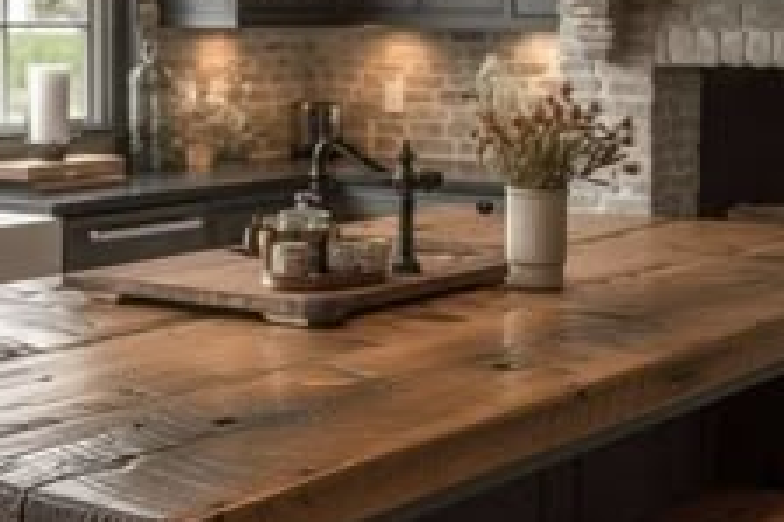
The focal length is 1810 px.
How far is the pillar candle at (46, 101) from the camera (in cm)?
615.6
